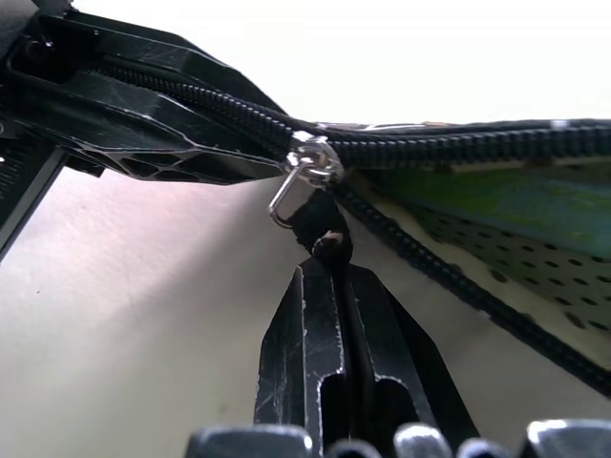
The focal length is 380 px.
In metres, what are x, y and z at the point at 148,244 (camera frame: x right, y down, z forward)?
(-0.059, 0.006, 0.147)

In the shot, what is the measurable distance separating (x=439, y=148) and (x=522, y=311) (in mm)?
48

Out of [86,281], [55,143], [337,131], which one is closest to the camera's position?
[337,131]

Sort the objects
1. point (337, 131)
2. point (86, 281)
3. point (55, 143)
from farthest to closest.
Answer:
1. point (86, 281)
2. point (55, 143)
3. point (337, 131)

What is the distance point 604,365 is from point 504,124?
2.37 inches

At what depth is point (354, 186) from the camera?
0.08 meters

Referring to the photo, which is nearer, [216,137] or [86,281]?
[216,137]

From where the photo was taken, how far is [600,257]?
2.95 inches

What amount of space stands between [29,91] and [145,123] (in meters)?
0.03

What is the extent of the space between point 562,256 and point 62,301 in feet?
0.52

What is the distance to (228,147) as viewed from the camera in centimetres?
8.3

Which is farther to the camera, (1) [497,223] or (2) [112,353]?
(2) [112,353]

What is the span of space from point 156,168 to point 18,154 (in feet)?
0.12

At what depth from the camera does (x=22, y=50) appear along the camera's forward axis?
0.09m

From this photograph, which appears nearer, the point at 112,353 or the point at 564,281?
the point at 564,281

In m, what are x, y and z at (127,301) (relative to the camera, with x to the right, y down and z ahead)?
(-0.063, 0.027, 0.136)

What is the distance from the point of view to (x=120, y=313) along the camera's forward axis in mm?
134

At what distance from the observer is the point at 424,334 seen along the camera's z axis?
6.7 cm

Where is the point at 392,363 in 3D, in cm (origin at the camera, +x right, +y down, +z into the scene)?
(1.5, 2.2, 6.1)

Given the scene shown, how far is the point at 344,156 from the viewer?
0.07 metres

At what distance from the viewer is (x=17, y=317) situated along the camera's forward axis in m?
0.14

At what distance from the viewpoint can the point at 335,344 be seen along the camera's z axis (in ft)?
0.20

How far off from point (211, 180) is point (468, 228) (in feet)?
0.22
